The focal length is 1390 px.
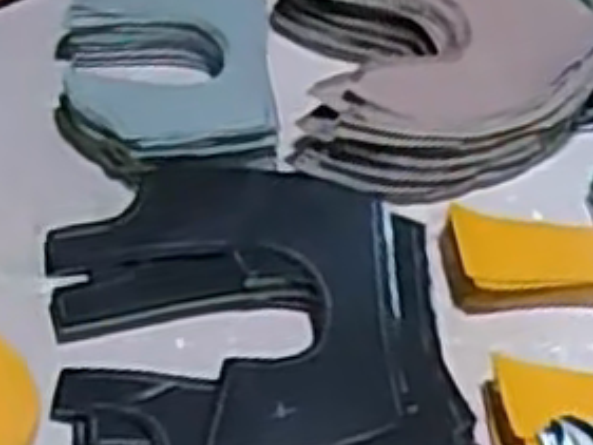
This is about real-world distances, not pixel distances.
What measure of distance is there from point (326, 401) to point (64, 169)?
8.36 inches

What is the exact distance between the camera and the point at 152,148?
744 mm

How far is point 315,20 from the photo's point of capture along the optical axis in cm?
85.4

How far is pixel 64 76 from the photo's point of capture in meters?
0.81

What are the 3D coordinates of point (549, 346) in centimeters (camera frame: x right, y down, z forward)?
(13.2, 6.5, 73.9)

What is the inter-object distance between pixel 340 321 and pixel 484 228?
4.72 inches

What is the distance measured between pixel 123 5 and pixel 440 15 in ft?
0.63

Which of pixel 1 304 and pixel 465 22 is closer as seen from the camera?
pixel 1 304

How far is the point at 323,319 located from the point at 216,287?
57mm

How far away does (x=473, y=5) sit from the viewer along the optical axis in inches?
33.33

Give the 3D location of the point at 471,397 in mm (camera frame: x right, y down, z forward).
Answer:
(85, 85, 688)

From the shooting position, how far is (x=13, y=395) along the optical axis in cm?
64.3

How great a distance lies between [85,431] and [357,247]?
16.5cm

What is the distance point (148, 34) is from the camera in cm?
81.3

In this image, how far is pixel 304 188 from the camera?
736 millimetres

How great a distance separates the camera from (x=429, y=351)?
0.69m

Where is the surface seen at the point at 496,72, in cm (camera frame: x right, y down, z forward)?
(11.4, -8.5, 79.5)

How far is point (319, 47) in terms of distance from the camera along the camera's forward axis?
2.822 feet

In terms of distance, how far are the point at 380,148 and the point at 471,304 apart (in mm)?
99

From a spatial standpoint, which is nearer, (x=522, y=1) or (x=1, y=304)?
(x=1, y=304)
